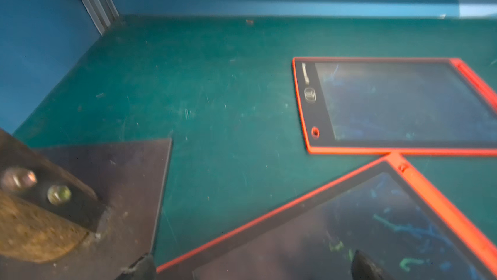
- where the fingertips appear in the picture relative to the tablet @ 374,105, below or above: below
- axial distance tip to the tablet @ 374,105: 0.145m
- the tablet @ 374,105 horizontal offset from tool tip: right by 0.132m
